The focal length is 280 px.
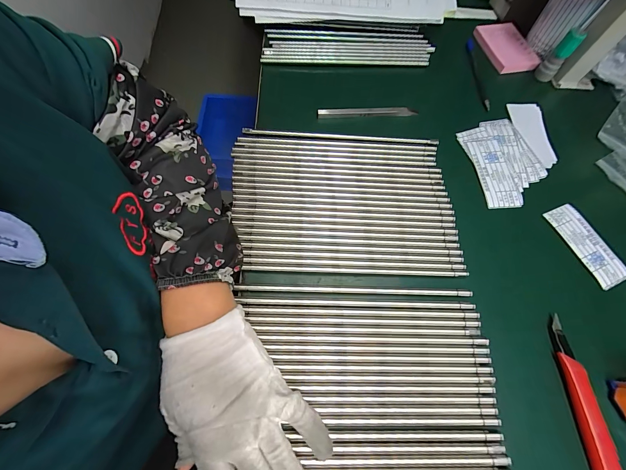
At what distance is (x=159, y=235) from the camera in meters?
0.226

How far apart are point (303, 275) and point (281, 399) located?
0.113 metres

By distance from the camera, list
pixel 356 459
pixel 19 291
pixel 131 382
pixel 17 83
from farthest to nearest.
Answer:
pixel 356 459 > pixel 131 382 > pixel 17 83 > pixel 19 291

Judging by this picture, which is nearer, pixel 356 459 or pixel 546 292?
pixel 356 459

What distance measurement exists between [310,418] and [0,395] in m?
0.186

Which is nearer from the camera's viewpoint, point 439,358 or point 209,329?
point 209,329

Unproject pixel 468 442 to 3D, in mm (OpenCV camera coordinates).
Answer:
(128, 172, 235)

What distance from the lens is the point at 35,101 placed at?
0.152m

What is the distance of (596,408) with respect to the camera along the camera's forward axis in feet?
0.806

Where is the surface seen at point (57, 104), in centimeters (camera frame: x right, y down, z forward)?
(-14.6, -7.5, 16.2)

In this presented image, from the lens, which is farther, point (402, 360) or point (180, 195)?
point (402, 360)

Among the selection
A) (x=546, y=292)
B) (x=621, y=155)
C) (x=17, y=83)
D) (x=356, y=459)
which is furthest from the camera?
(x=621, y=155)

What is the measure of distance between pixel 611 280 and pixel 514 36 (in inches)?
15.58

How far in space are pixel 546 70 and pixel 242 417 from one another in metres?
0.585

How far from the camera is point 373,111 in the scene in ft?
1.236

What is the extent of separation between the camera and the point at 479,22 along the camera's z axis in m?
0.478

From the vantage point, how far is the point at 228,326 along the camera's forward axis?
8.76 inches

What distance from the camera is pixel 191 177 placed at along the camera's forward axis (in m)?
0.241

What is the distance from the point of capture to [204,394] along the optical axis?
0.206m

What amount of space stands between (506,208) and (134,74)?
39.9 centimetres

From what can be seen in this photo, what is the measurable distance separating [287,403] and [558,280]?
0.987 ft

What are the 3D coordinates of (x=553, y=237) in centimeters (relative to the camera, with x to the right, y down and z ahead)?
(27.5, 0.3, 32.4)

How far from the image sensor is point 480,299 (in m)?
0.282
